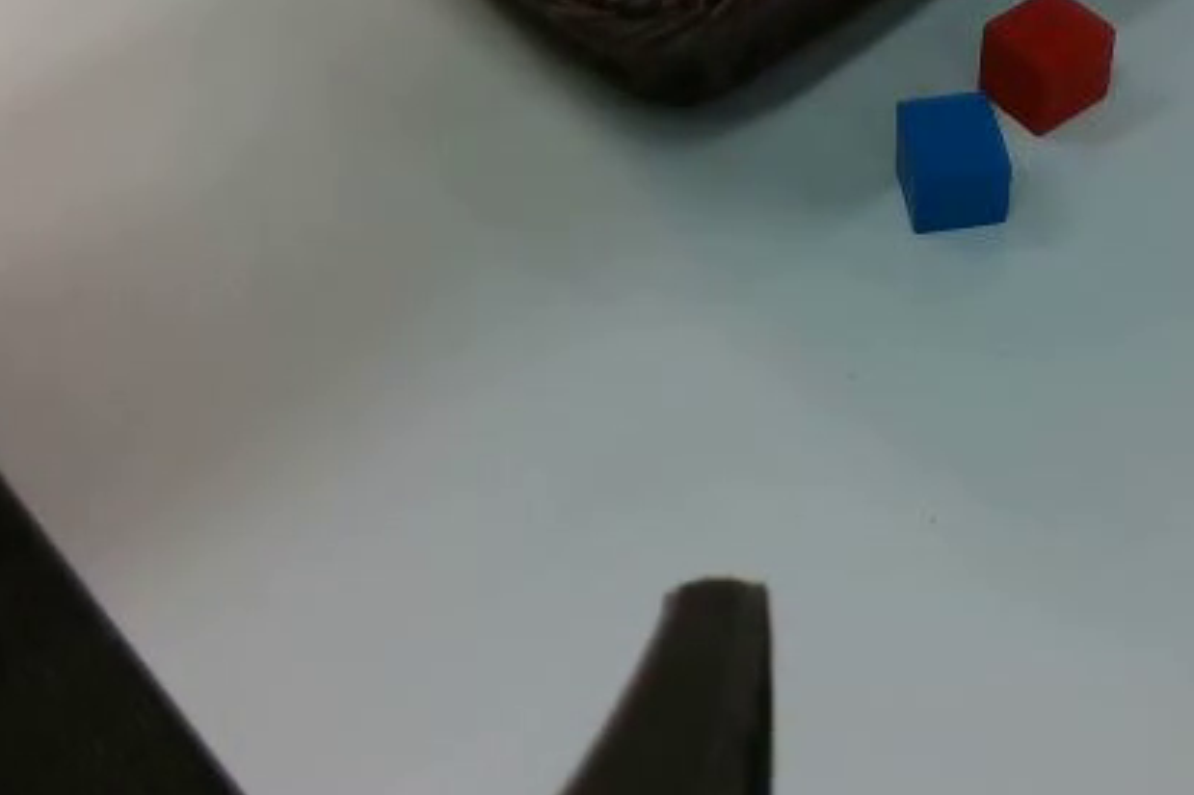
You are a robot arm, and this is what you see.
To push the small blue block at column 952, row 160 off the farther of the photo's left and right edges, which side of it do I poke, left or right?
right

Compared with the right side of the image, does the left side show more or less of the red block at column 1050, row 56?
less

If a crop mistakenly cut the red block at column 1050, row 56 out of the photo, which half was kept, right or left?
left

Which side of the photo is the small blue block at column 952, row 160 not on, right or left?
left

